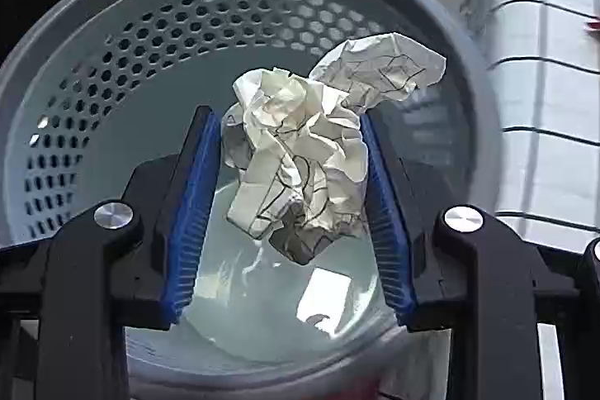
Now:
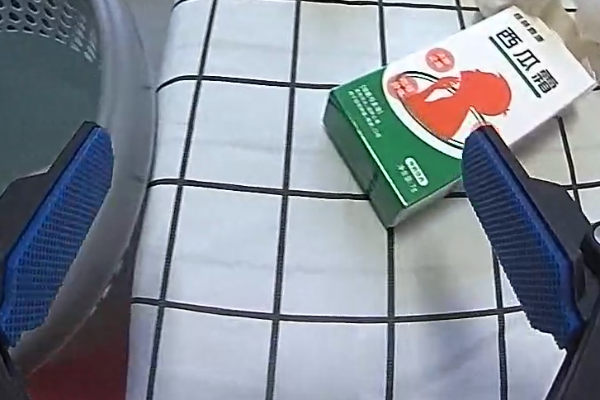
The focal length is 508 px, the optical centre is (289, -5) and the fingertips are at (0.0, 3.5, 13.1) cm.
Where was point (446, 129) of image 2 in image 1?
out of view
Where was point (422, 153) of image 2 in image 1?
out of view
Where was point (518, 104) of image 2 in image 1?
out of view
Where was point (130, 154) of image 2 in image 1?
[497, 189]
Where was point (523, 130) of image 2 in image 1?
out of view
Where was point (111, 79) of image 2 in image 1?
[485, 123]
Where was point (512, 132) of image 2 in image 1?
out of view
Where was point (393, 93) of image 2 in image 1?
out of view
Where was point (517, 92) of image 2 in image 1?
out of view
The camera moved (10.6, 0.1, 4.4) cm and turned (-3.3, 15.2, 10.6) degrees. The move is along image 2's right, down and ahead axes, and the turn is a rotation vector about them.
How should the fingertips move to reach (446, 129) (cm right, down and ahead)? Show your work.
Same point in image 1: out of view, so can't triangulate
Estimated depth ≈ 16.5 cm
Right of the camera ≈ 5.4 cm
Down from the camera ≈ 4.6 cm
From the fingertips = (right, down, depth) - fingertips = (5.4, 4.6, 16.5) - (0.0, 3.5, 13.1) = (5.4, 1.1, 3.4) cm
Would closing now pinch that exact spot? no
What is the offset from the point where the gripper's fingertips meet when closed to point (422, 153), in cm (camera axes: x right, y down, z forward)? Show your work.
Same point in image 1: out of view, so can't triangulate
Estimated depth ≈ 16.0 cm
Right of the camera ≈ 4.5 cm
Down from the camera ≈ 5.3 cm
From the fingertips = (right, down, depth) - fingertips = (4.5, 5.3, 16.0) - (0.0, 3.5, 13.1) = (4.5, 1.8, 2.9) cm
Would closing now pinch that exact spot? no
